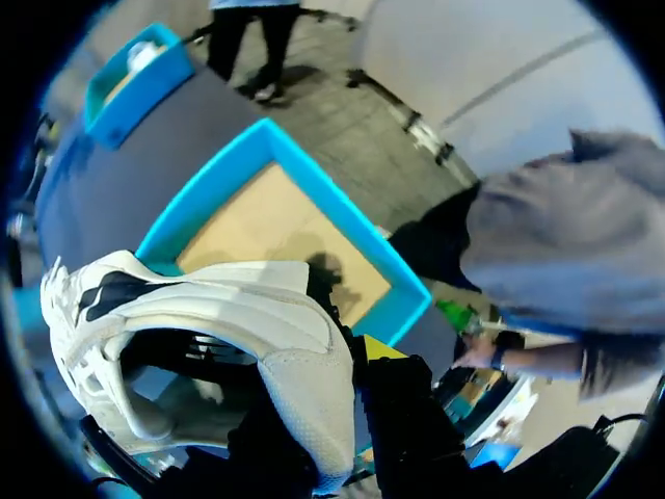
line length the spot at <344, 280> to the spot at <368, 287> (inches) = 2.0
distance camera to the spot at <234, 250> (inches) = 14.7
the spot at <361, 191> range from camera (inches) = 48.9
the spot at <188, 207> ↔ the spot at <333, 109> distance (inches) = 50.4
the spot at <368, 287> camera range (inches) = 17.2
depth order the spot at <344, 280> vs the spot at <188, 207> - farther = spot at <344, 280>
